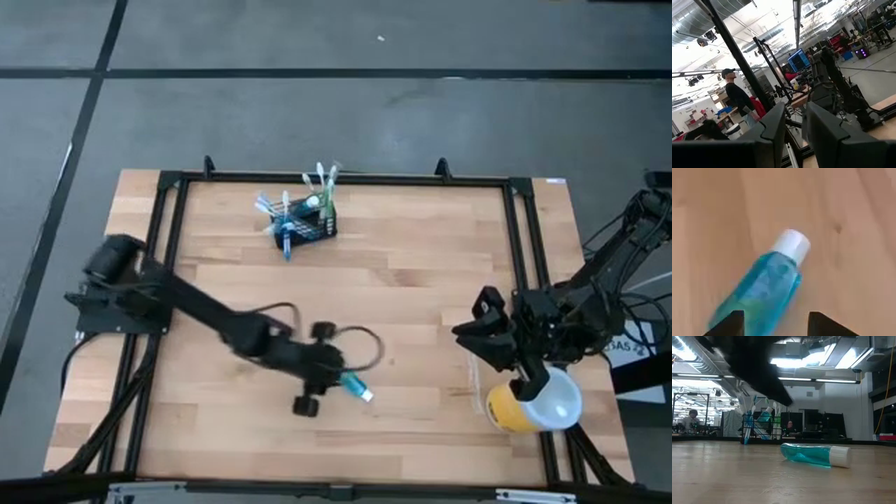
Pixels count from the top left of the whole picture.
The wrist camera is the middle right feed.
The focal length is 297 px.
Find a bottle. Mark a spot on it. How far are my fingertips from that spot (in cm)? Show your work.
Where the fingertips would meet: pixel (775, 323), depth ≈ 11.0 cm
Bottle: pixel (764, 291), depth ≈ 18.5 cm
Forward = object depth - fingertip depth = 18.5 - 11.0 = 7.5 cm
Right of the fingertips ≈ 0.0 cm
Down from the fingertips ≈ -0.7 cm
Distance = √(forward² + right² + down²) = √(7.5² + 0.0² + (-0.7)²) = 7.5 cm
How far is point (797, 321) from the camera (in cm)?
20.1
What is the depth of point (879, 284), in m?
0.21
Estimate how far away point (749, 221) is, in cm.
23.3
